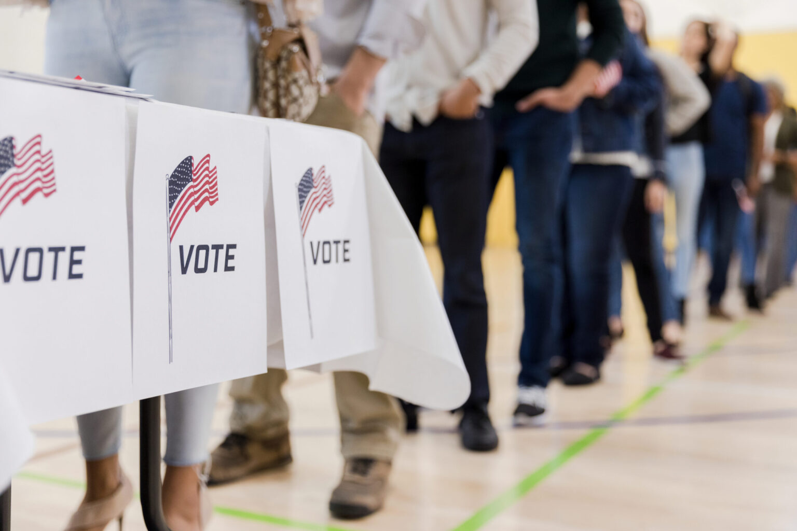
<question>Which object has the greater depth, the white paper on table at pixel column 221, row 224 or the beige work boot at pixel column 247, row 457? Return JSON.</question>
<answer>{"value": "beige work boot"}</answer>
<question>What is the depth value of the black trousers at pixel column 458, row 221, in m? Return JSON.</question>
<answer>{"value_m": 3.217}</answer>
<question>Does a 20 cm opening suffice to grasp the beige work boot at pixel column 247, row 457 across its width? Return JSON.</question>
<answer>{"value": true}</answer>
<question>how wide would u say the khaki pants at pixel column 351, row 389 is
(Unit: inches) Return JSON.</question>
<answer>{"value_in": 16.3}</answer>
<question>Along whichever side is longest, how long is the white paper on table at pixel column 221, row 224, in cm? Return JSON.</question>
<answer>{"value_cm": 48.1}</answer>
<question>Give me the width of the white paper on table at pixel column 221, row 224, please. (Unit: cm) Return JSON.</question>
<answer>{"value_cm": 22.8}</answer>
